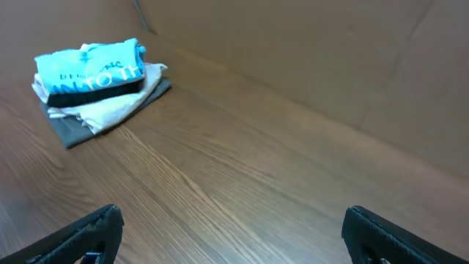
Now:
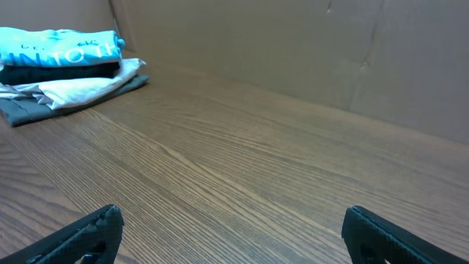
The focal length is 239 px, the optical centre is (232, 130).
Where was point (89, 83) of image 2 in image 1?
[120, 104]
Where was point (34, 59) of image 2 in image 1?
[72, 87]
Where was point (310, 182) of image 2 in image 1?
[301, 223]
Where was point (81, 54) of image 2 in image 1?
[109, 78]
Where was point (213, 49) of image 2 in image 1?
[232, 49]
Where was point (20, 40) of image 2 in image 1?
[58, 68]
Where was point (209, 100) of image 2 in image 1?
[226, 112]
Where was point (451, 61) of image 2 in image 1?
[468, 110]
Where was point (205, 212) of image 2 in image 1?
[214, 249]
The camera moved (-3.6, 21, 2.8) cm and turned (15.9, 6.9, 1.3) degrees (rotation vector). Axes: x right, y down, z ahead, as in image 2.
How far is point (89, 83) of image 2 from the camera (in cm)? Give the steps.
Match in image 1: (120, 104)
Lens distortion: small
With the camera's turn undone = (120, 104) rotated by (-15.9, -6.9, -1.3) degrees = (81, 175)
Shift in y = 175 - 83 = 92 px
Pixels from centre = 175 - 130 = 45 px
Depth = (focal length * move down - pixels from centre * move ahead) / shift = (239 * 21 - 45 * 2.8) / 92 = (5019 - 126) / 92 = 4893 / 92 = 53.2 cm
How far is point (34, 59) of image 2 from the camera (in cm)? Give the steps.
Match in image 1: (72, 87)
Lens distortion: small
With the camera's turn undone = (72, 87) rotated by (-15.9, -6.9, -1.3) degrees = (28, 157)
Shift in y = 157 - 59 = 98 px
Pixels from centre = 157 - 130 = 27 px
Depth = (focal length * move down - pixels from centre * move ahead) / shift = (239 * 21 - 27 * 2.8) / 98 = (5019 - 75.6) / 98 = 4943.4 / 98 = 50.4 cm
